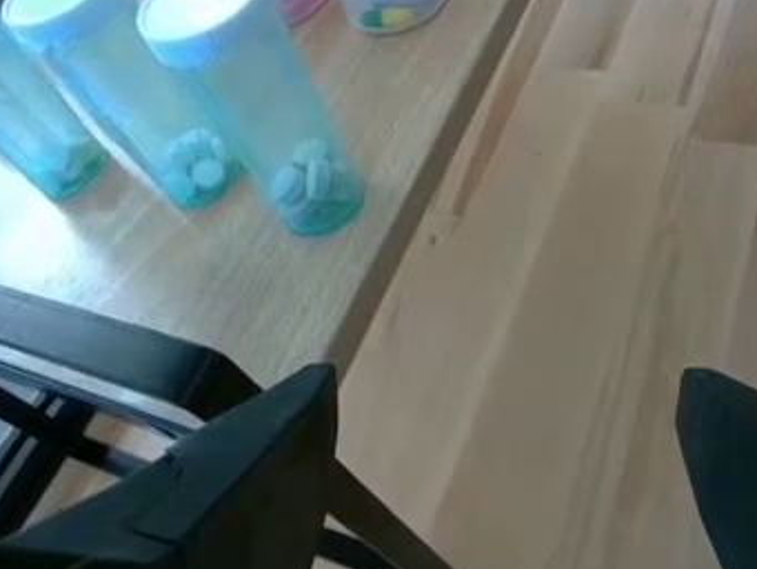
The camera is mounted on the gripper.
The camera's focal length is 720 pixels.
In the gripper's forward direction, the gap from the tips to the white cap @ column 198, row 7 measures 4cm.
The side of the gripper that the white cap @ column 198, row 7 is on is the left.
